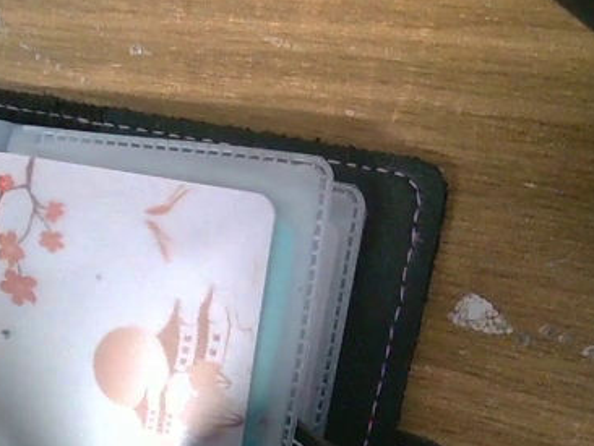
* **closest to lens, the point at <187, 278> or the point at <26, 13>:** the point at <187, 278>
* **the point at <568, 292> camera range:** 90 mm
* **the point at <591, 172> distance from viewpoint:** 90 mm
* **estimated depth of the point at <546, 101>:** 92 mm
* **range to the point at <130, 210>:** 95 mm
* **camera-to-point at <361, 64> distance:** 101 mm
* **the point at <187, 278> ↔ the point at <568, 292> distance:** 55 mm
